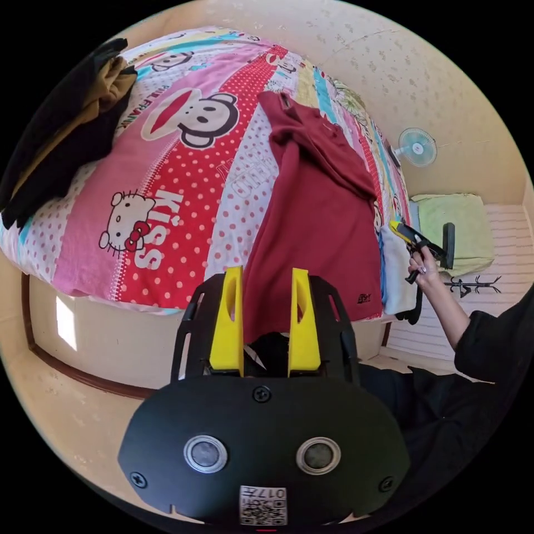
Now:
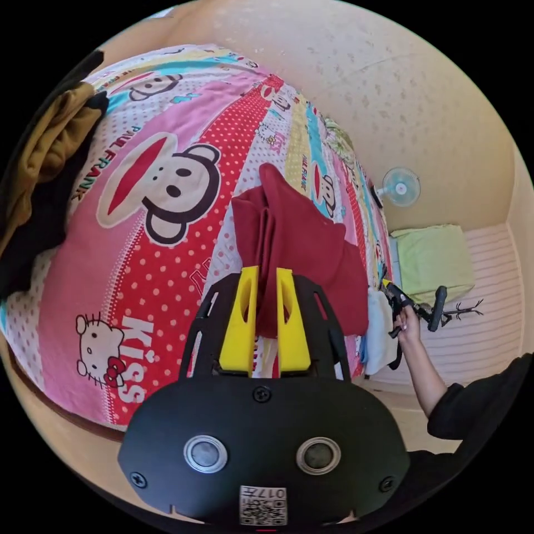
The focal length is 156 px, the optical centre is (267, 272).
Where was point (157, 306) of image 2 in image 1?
[188, 184]
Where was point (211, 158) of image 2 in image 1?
[230, 101]
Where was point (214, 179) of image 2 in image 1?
[234, 113]
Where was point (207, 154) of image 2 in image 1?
[226, 98]
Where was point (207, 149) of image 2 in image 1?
[226, 96]
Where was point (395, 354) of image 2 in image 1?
[415, 300]
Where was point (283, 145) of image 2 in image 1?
[291, 96]
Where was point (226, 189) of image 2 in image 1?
[243, 119]
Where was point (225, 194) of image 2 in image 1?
[243, 122]
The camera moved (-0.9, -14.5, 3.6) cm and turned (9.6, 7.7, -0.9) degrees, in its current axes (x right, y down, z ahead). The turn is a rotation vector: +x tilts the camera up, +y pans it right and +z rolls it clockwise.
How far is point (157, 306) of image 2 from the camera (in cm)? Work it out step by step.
Match in image 1: (188, 184)
Lens distortion: too large to triangulate
Depth by eye ≈ 16.5 cm
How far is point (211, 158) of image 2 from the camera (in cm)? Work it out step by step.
Match in image 1: (230, 101)
Lens distortion: too large to triangulate
Depth by eye ≈ 23.3 cm
